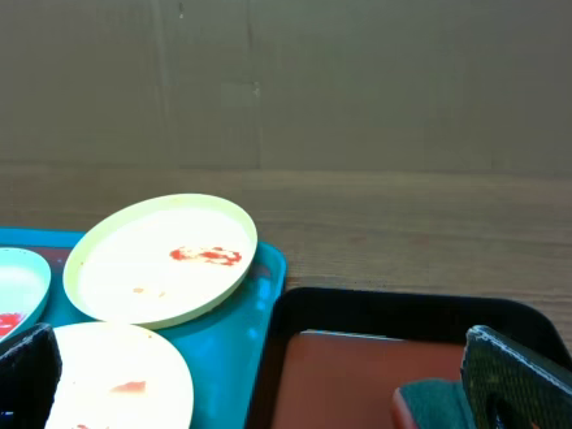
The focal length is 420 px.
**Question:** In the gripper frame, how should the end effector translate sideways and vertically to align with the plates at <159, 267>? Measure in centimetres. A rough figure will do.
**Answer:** 10 cm to the left and 17 cm down

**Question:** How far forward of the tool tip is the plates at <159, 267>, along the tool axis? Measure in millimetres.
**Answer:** 273 mm

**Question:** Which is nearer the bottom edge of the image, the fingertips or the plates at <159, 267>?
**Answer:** the fingertips

